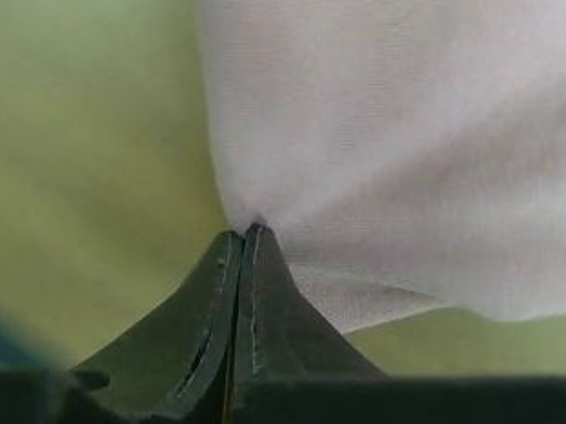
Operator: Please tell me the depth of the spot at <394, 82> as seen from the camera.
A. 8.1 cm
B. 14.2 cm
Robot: B
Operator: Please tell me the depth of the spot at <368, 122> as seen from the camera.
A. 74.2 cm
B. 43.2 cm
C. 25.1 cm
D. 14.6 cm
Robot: D
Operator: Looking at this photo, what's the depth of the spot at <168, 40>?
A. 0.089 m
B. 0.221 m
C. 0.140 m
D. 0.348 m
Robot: C
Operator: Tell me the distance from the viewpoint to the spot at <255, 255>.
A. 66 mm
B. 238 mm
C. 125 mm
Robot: C
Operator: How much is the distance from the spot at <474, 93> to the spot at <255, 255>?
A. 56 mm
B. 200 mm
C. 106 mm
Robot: A
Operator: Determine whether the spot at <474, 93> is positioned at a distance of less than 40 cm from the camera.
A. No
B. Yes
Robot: B
